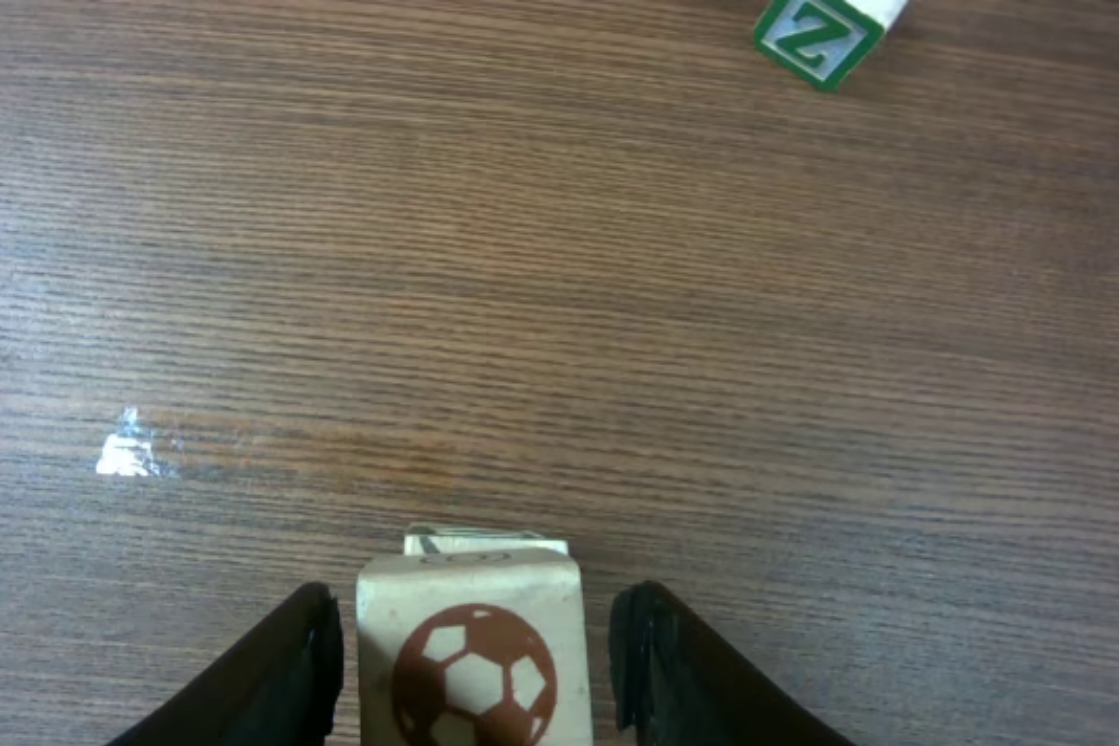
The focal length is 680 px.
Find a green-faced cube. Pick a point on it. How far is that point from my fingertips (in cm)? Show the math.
Where the fingertips would meet: at (481, 619), depth ≈ 9.5 cm
Green-faced cube: at (818, 34), depth ≈ 19.2 cm
Forward = object depth - fingertip depth = 19.2 - 9.5 = 9.7 cm
Right of the fingertips ≈ 9.5 cm
Down from the fingertips ≈ -13.2 cm
Distance = √(forward² + right² + down²) = √(9.7² + 9.5² + (-13.2)²) = 18.9 cm
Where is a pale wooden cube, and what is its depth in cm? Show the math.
Pixel: (470, 617)
Opposite edges: (360, 656), (586, 649)
Apparent size = √((586 - 360)² + (656 - 649)²) = 226 px
Real size ≈ 3.0 cm
Depth = focal length × real size / apparent size = 680 × 3.0 / 226 = 9.0 cm
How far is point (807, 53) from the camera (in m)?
0.199
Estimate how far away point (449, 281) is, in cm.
19.3
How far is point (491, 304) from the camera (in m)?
0.192
